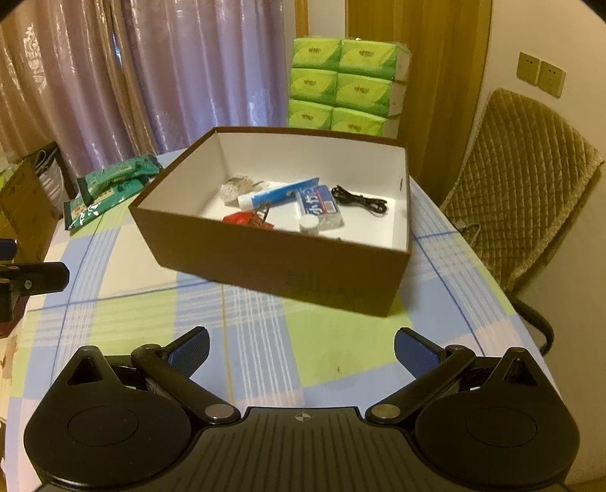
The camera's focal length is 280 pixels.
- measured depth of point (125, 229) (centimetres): 46.4
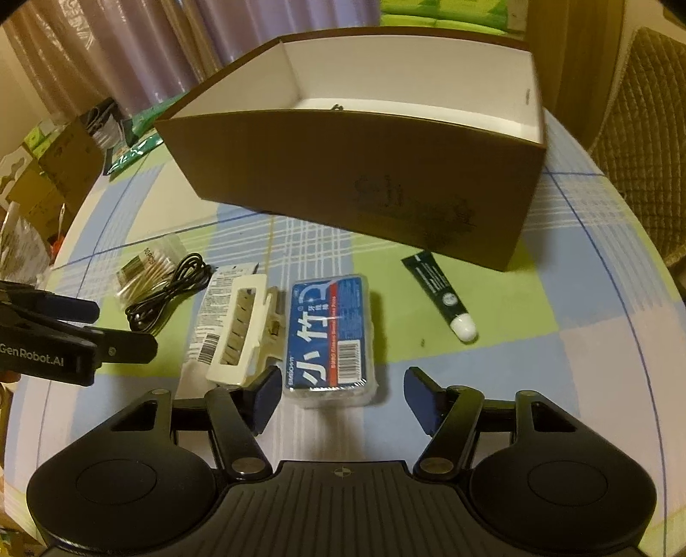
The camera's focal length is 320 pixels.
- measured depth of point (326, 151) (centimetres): 20.2
